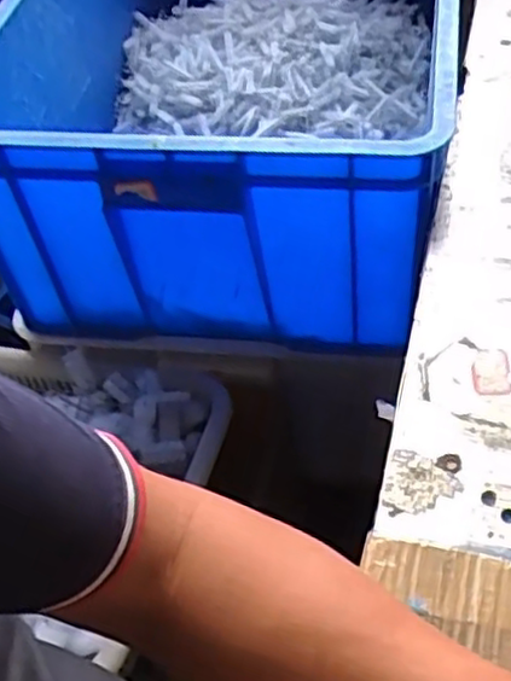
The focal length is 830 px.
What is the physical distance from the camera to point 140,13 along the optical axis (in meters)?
1.079

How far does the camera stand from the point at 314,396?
0.789m

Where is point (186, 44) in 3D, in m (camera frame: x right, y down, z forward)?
(-0.084, -0.364, 1.019)

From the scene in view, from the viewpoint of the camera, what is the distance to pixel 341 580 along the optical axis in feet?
1.251

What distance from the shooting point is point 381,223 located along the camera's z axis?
64.6 centimetres

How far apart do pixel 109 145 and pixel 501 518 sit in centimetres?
39.1

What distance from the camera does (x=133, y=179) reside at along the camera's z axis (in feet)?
2.105

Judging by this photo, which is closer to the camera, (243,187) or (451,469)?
(451,469)

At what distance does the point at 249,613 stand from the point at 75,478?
100 mm

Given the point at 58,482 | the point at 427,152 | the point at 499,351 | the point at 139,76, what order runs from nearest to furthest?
1. the point at 58,482
2. the point at 499,351
3. the point at 427,152
4. the point at 139,76

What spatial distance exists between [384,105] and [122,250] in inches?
15.73

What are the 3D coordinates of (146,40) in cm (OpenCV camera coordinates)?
(-13.8, -38.3, 106.1)

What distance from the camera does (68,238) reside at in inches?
28.78

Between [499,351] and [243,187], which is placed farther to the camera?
[243,187]

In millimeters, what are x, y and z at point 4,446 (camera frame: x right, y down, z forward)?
(-94, 40, 314)

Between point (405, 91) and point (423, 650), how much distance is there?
77.8 cm

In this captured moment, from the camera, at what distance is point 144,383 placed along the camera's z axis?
79.2 cm

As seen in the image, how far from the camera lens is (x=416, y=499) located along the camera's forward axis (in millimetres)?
463

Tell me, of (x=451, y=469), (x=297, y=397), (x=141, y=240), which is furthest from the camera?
(x=297, y=397)

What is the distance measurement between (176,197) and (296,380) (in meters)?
0.230

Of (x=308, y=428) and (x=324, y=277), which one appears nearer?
(x=324, y=277)

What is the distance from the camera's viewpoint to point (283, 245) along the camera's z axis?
693 mm

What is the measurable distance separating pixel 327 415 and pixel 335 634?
0.439 meters
